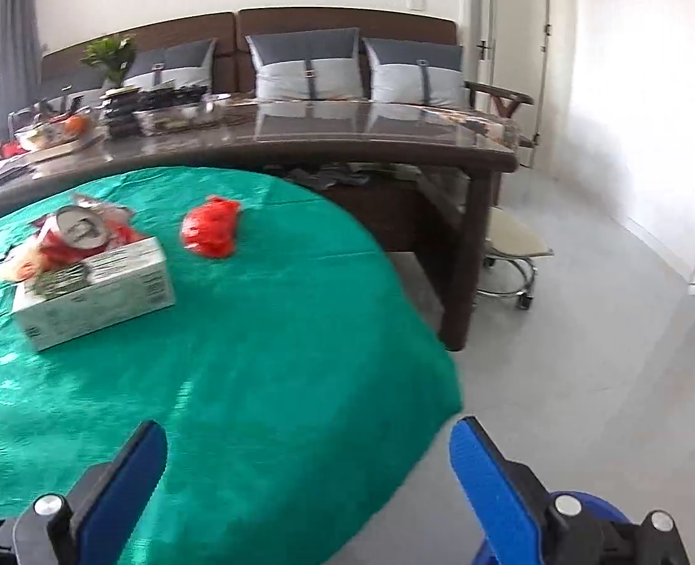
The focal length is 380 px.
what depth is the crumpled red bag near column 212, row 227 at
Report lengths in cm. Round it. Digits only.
32
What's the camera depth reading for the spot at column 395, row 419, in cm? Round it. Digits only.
23
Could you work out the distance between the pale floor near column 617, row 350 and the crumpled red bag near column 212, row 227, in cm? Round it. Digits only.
119
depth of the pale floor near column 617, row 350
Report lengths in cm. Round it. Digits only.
96
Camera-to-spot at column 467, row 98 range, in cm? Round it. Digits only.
199
